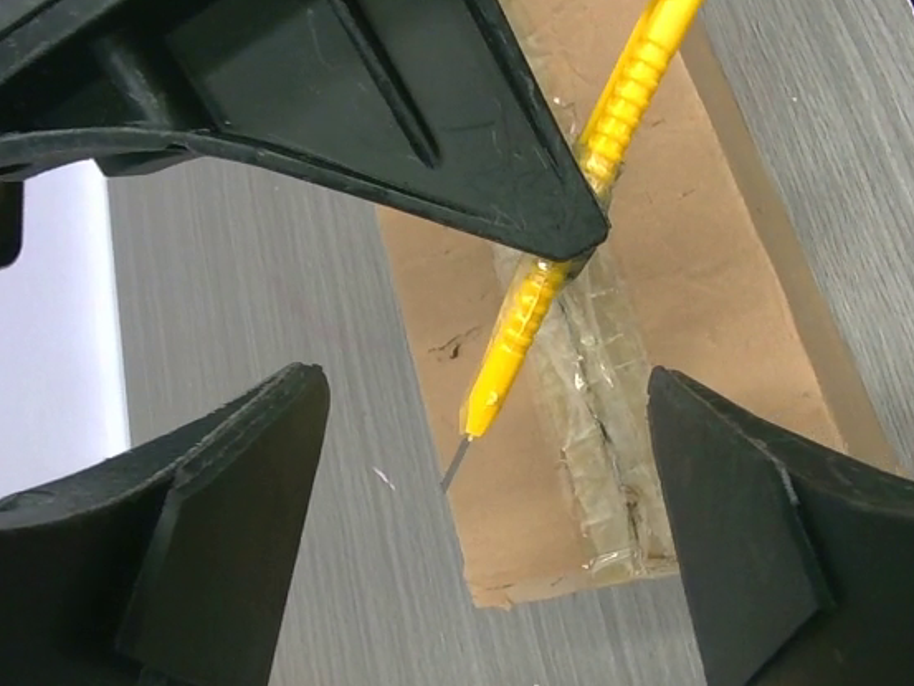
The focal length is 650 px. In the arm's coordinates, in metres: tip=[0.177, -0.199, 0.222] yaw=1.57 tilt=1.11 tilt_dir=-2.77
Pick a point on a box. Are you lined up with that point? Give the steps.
Box: pixel (699, 286)
Where the gripper would land if lowered straight down: (486, 382)
Error right in the picture ≈ 0.015 m
Error up in the picture ≈ 0.032 m
Picture right, in the arm's axes = (cos(yaw), sin(yaw)) = (cos(1.57), sin(1.57)) = (0.001, 1.000)
Picture up, in the arm's axes = (-sin(yaw), cos(yaw)) = (-1.000, 0.001)
Move = error right * picture right + error up * picture up = 0.015 * (0.001, 1.000) + 0.032 * (-1.000, 0.001) = (-0.032, 0.015) m
Goal = tip + move = (0.177, -0.199) + (-0.032, 0.015) = (0.145, -0.184) m
Distance to move = sqrt((-0.032)^2 + 0.015^2) = 0.035 m
Lined up (within 0.02 m)? 0.035 >= 0.02, so no
